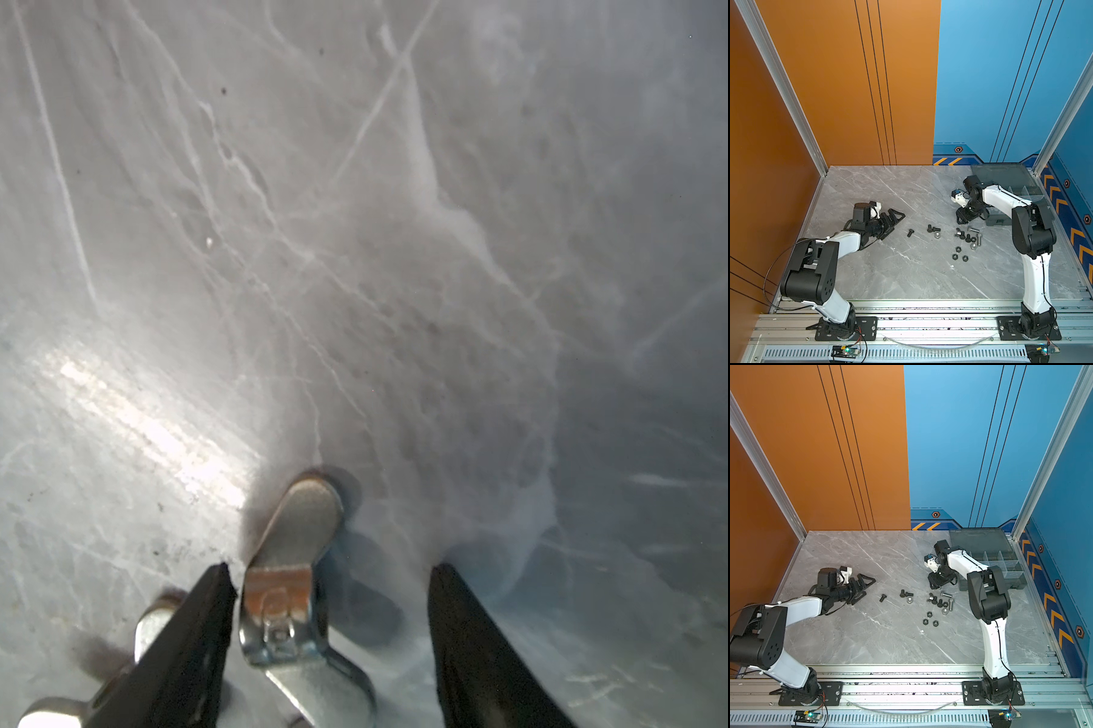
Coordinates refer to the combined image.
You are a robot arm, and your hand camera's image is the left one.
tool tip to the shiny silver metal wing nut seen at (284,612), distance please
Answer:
1.1 centimeters
